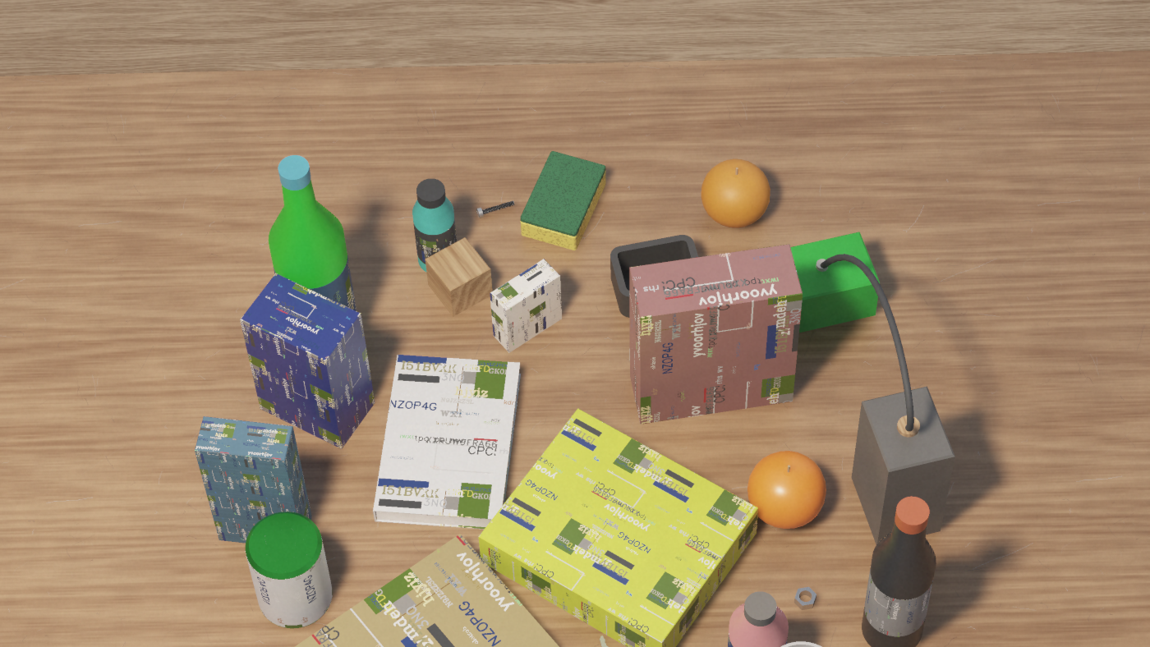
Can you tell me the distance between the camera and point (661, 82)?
115.66 inches

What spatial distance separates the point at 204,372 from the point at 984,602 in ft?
2.763

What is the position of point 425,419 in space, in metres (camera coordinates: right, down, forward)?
(-0.153, 0.099, 2.667)

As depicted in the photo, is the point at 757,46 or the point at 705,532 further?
the point at 757,46

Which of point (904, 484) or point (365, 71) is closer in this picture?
point (904, 484)

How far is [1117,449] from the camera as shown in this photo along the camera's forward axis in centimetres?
265.6

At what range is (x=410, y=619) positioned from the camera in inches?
99.74

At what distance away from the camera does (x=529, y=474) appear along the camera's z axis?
259.3 cm

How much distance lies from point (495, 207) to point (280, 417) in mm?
344

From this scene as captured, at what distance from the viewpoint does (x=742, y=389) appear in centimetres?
266.0

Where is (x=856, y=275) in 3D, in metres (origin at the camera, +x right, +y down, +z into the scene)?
(0.293, -0.050, 2.705)

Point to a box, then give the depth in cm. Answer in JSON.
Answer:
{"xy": [714, 332], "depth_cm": 256.4}

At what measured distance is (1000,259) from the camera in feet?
9.159

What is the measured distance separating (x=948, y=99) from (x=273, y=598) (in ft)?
3.181

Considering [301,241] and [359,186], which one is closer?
[301,241]

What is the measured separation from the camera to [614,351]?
273.6 centimetres

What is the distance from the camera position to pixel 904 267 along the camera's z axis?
278.9cm

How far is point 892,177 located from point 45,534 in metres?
0.989

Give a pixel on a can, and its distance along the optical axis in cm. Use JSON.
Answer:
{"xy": [289, 569], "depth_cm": 247.3}
